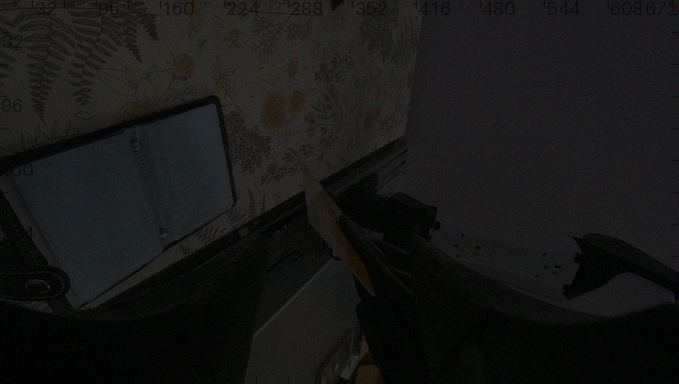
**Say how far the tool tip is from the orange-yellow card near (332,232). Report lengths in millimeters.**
The distance separating the orange-yellow card near (332,232) from the fingertips is 43 millimeters.

